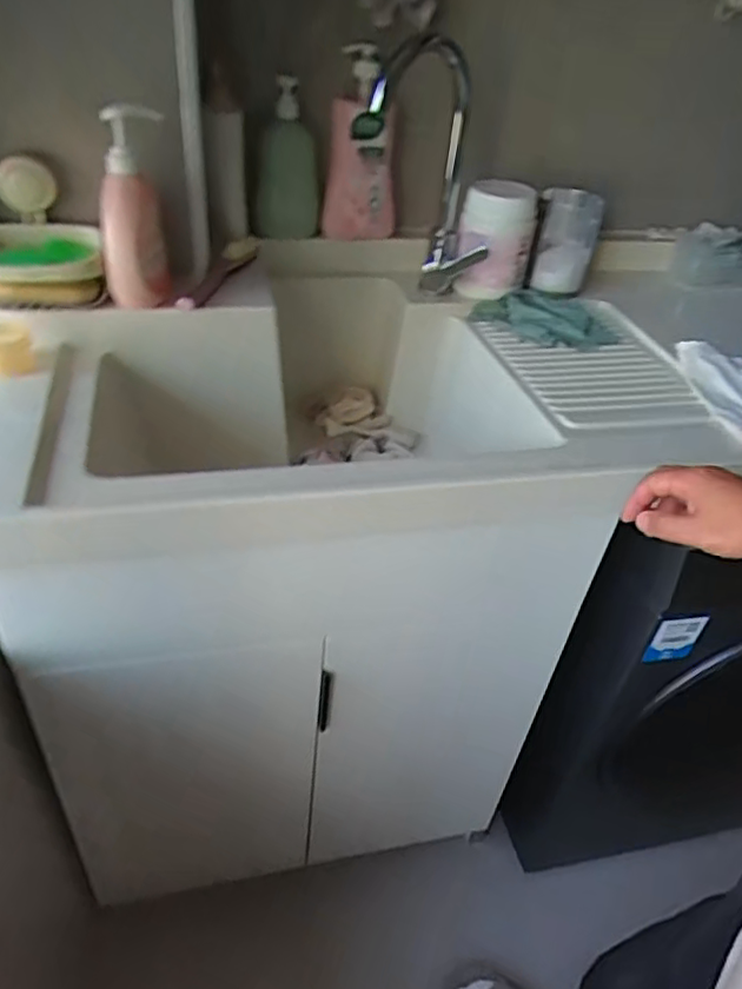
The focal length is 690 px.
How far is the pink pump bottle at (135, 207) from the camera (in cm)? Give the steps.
Edge pixels: (127, 103), (137, 309)
Actual size: about 24.4 cm
Apparent size = sqrt((137 - 127)^2 + (309 - 103)^2) = 206 px
Distance from the camera = focal length * actual size / apparent size = 690 * 24.4 / 206 = 81.7 cm
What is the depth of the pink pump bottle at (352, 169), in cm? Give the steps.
Edge pixels: (359, 42), (359, 240)
Actual size: about 31.2 cm
Apparent size = 240 - 42 = 198 px
Distance from the camera = focal length * actual size / apparent size = 690 * 31.2 / 198 = 108.7 cm
